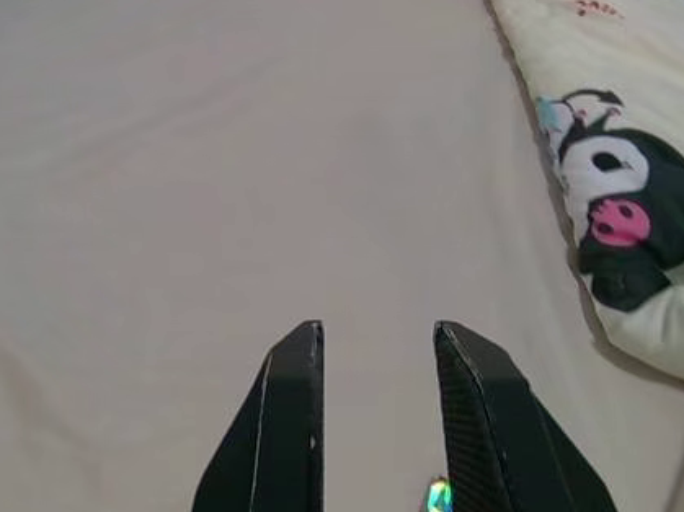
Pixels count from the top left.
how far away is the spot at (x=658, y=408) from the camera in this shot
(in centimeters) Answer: 44 centimeters
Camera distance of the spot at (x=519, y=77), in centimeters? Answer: 69 centimeters
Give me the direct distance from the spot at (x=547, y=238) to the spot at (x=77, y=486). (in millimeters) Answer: 381 millimeters
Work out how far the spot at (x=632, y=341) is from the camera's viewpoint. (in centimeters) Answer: 44 centimeters
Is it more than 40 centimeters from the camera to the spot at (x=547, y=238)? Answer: yes
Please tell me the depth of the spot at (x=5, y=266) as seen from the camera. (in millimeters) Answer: 460 millimeters
